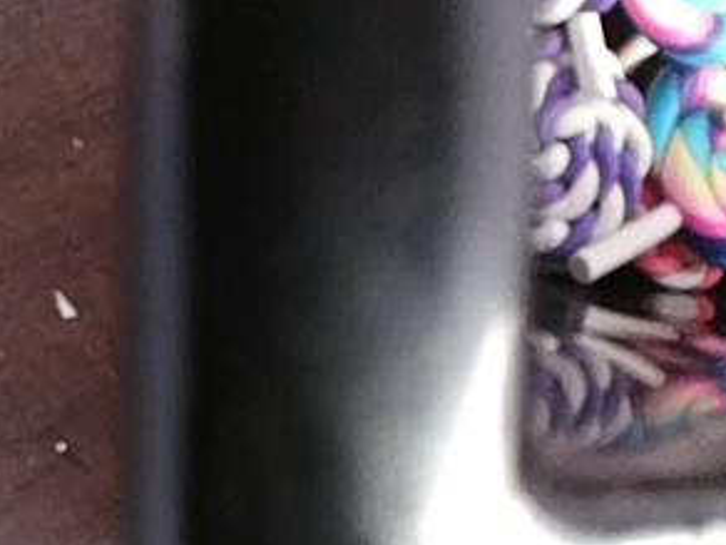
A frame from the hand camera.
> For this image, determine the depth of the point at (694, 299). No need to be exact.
It's 10 cm away.
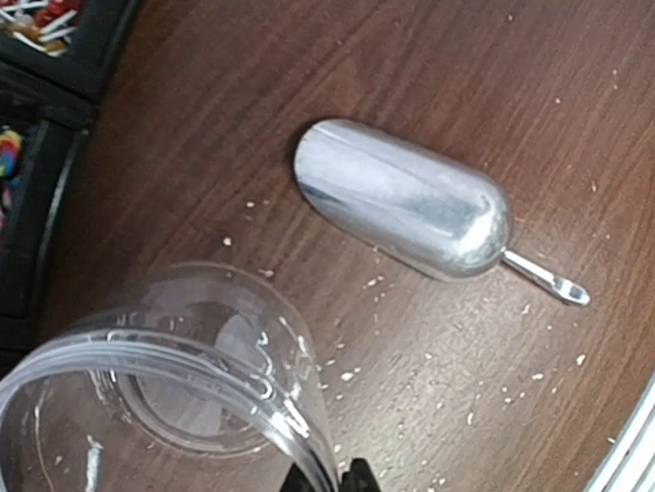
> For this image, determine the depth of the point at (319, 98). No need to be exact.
It's 23 cm away.
